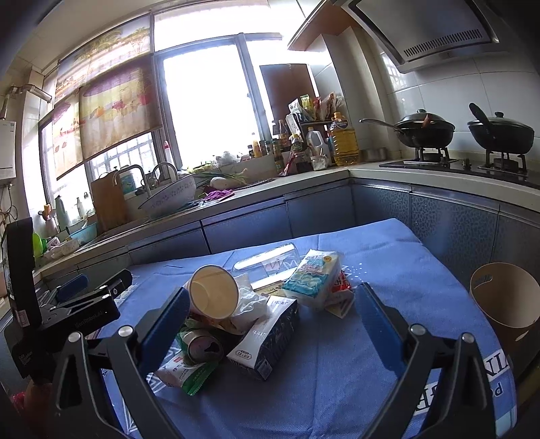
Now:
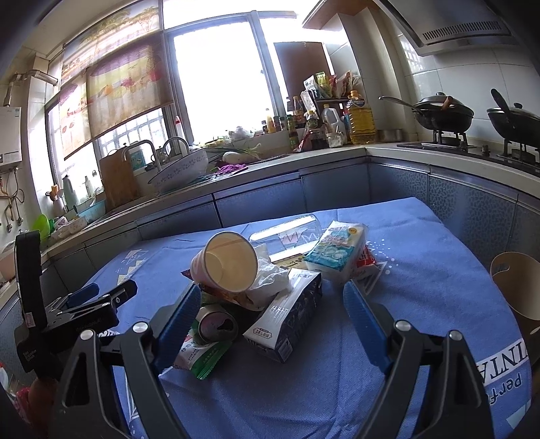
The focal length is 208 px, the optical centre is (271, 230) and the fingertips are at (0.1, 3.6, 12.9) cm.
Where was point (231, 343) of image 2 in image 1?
[217, 364]
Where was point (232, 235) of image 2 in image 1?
[214, 268]
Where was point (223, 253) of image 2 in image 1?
[208, 283]
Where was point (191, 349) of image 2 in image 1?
[181, 369]
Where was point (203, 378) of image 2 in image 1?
[193, 394]
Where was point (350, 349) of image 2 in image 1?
[325, 368]
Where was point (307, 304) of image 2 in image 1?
[284, 329]
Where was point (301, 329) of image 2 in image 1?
[279, 350]
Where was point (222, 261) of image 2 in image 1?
[207, 290]
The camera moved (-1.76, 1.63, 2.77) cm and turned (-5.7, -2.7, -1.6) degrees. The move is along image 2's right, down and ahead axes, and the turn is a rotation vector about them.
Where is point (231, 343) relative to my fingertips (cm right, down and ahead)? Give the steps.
Match in image 1: (217, 364)
Lens distortion: too large to triangulate
Depth by eye ≈ 24.1 cm
Right of the camera ≈ -5.3 cm
Down from the camera ≈ 14.9 cm
Offset = (right, down, depth) − fingertips = (-5.3, 14.9, 24.1) − (0.1, 3.6, 12.9) = (-5.4, 11.3, 11.2) cm
Is that point where the fingertips would close? no
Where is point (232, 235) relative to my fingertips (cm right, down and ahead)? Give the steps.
Match in image 1: (214, 268)
Lens distortion: too large to triangulate
Depth by eye ≈ 25.0 cm
Right of the camera = (x − centre x) × depth / focal length = (232 − 271) × 25.0 / 208 = -4.7 cm
Down from the camera = (y − centre y) × depth / focal length = (235 − 230) × 25.0 / 208 = 0.6 cm
Offset = (right, down, depth) − fingertips = (-4.7, 0.6, 25.0) − (0.1, 3.6, 12.9) = (-4.8, -3.0, 12.1) cm
Is that point where the fingertips would close? no
